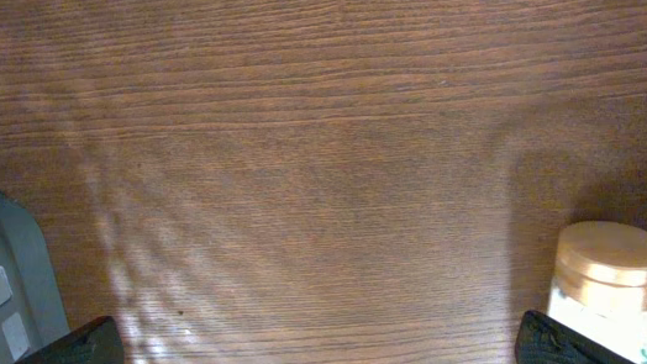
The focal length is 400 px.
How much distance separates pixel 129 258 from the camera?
268 mm

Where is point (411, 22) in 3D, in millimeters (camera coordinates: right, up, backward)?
(46, 83, -211)

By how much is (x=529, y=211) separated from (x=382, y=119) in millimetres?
102

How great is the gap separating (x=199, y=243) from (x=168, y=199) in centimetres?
3.5

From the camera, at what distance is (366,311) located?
0.26m

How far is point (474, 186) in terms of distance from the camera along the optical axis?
0.23 metres

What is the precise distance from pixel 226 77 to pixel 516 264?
0.20 meters

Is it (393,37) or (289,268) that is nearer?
(393,37)

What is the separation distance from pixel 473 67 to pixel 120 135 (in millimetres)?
208

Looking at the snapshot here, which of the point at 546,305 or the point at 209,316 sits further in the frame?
the point at 209,316

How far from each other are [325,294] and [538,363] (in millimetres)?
186

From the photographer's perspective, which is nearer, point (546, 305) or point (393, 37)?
point (393, 37)

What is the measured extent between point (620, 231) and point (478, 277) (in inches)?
3.15

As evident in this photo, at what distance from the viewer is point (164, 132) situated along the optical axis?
0.24 m

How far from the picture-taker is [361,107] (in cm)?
22.5

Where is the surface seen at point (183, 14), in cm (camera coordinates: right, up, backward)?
(-7.7, 9.2, -22.1)

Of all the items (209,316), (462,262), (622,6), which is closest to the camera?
(622,6)

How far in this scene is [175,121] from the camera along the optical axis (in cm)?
23.8

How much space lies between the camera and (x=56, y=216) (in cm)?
26.4

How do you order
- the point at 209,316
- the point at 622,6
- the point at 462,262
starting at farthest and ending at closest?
the point at 209,316 > the point at 462,262 > the point at 622,6

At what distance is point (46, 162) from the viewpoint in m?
0.25

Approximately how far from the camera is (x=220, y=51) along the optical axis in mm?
224

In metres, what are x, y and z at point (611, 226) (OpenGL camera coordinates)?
(0.163, -0.025, -0.224)
